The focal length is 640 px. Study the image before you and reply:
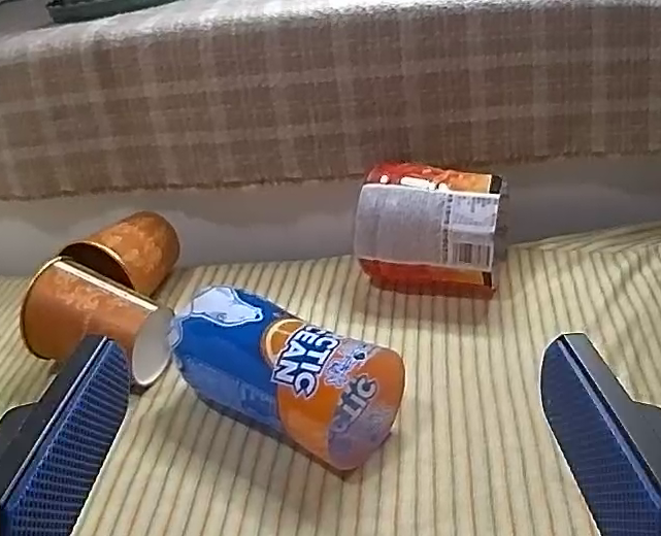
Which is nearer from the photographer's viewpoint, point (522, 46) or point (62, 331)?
point (62, 331)

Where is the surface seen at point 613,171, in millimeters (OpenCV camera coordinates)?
(231, -73, 479)

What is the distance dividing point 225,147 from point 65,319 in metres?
0.185

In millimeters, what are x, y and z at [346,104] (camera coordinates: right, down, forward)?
(12, -120, 455)

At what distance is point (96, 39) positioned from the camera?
0.439 metres

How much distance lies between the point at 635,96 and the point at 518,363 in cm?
23.4

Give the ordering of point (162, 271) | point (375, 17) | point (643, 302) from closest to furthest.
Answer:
point (643, 302) → point (375, 17) → point (162, 271)

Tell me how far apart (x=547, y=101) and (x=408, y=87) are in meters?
0.107

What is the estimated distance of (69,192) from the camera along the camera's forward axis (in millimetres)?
506

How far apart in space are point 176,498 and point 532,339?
23.3 centimetres

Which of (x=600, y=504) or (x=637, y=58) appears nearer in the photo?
(x=600, y=504)

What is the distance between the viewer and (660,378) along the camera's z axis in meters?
0.335

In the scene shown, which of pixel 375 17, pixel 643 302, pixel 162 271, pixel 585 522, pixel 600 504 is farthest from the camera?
pixel 162 271

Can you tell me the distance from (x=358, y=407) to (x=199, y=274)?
0.236 meters

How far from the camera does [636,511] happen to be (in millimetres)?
77

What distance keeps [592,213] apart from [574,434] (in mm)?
440

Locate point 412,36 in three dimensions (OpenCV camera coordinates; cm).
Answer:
(5.9, -16.3, 42.6)

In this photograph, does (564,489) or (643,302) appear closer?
(564,489)

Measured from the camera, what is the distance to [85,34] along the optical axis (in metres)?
0.443

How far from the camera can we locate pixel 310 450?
309mm

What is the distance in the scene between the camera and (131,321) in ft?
1.199

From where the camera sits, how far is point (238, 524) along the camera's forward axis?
298 mm

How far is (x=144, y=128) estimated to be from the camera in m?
0.472
